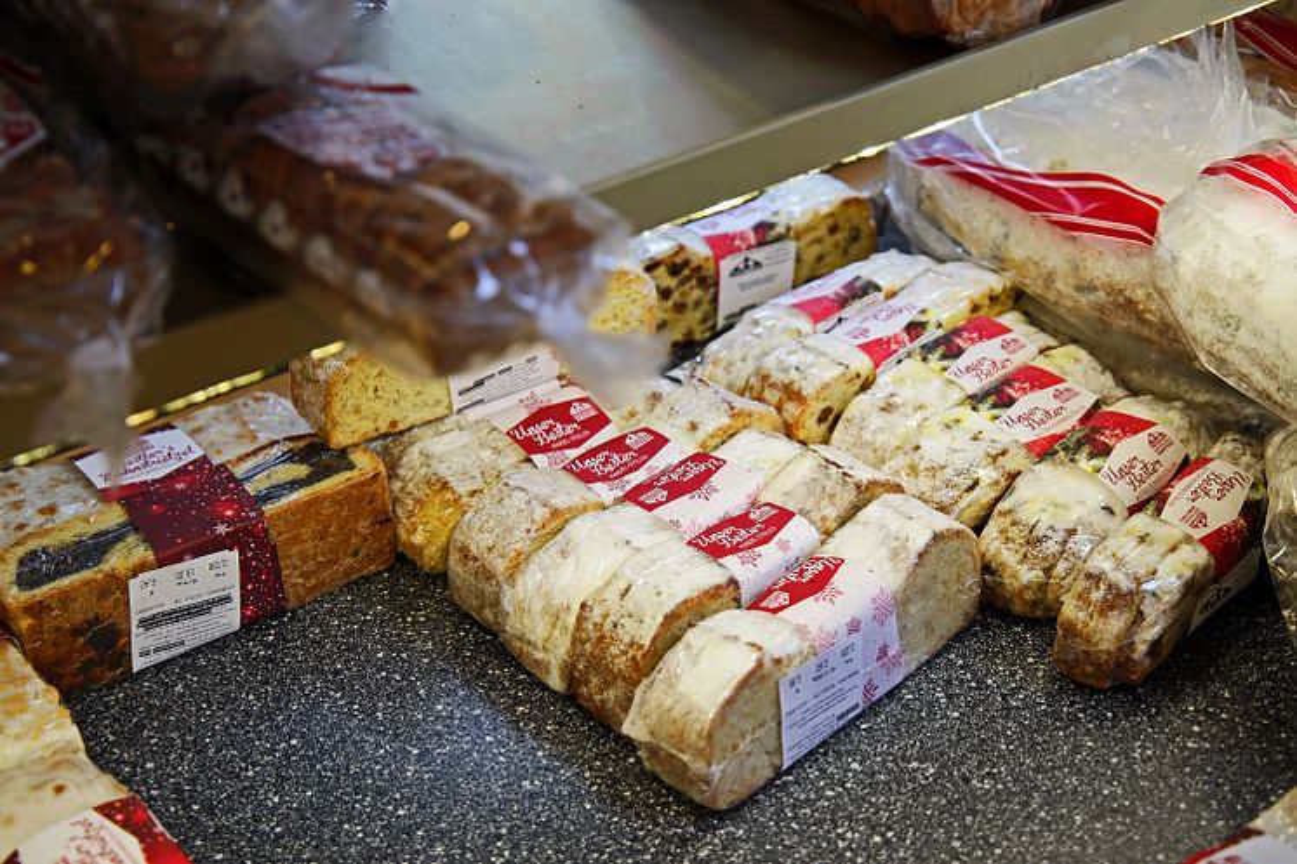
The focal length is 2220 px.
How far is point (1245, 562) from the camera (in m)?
1.044
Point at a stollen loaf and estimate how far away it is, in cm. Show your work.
Position in the image: (786, 631)
Opposite edges: (644, 760), (964, 527)
Size in pixels = sqrt((964 - 644)^2 + (760 - 527)^2) = 396 px
Physical size ≈ 17.0 cm
Depth = focal length * physical size / size in pixels = 2220 * 17.0 / 396 = 95.3 cm
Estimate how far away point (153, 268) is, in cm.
66.0
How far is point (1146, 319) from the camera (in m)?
1.110
